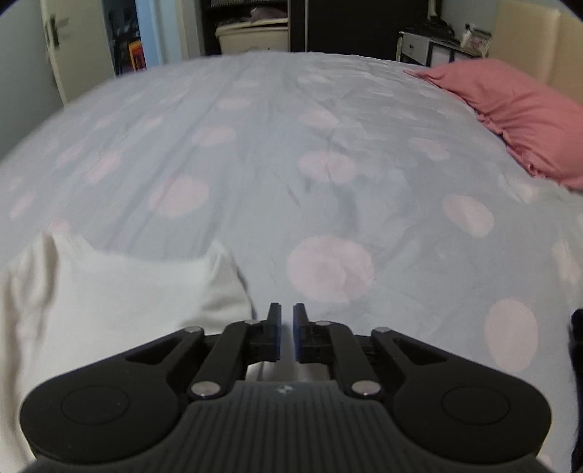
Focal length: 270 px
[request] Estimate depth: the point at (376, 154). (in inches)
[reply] Close to 12.9 in.
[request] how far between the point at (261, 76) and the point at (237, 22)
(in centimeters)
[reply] Around 162.9 cm.
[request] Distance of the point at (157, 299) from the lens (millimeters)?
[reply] The depth is 188 mm.
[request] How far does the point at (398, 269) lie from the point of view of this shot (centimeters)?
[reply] 20.7 cm.
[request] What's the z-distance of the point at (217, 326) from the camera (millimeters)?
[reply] The camera is 168 mm from the point at (217, 326).
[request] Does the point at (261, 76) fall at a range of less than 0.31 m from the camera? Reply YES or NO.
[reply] NO
